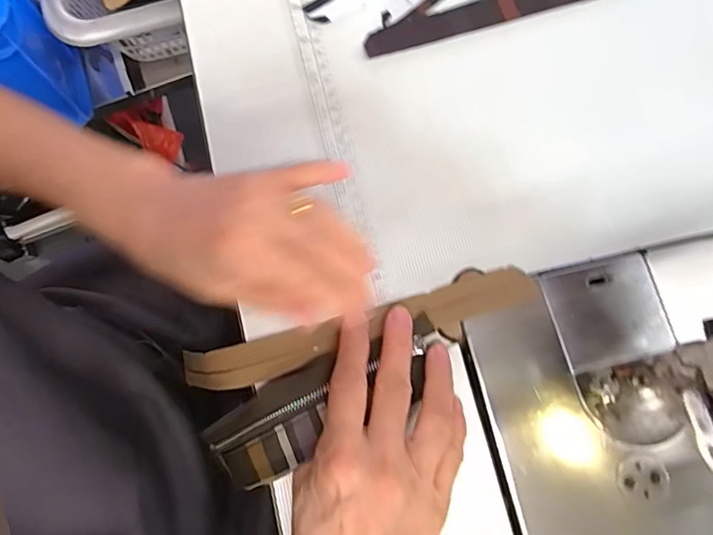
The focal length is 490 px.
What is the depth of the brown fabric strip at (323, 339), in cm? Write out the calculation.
Opposite edges: (185, 378), (534, 280)
Actual size ≈ 21.5 cm
Size in pixels = √((534 − 185)² + (378 − 280)²) = 362 px
Depth = focal length × actual size ÷ size in pixels = 490 × 21.5 ÷ 362 = 29.1 cm
